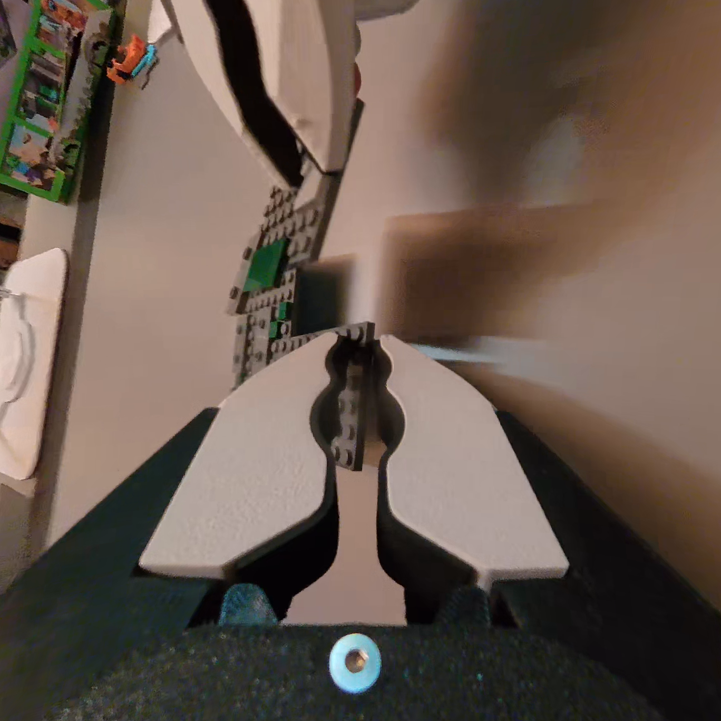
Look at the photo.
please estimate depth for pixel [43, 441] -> 15 inches.
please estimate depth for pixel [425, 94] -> 8 inches.
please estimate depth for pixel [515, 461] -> 3 inches.
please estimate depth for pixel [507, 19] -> 7 inches.
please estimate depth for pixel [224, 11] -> 5 inches.
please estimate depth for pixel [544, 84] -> 6 inches.
